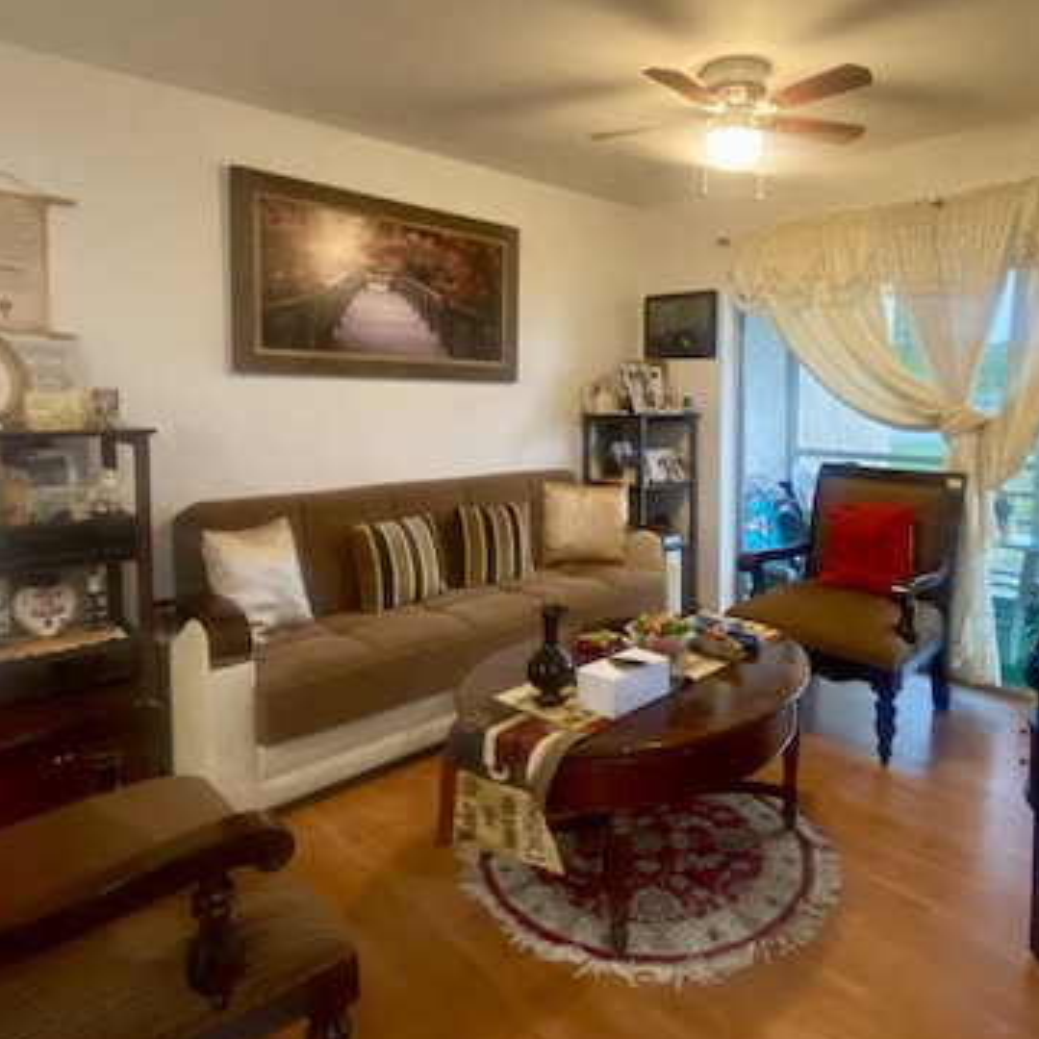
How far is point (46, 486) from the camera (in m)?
2.564
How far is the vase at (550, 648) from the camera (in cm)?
210.9
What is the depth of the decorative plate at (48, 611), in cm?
245.9
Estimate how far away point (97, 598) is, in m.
2.602
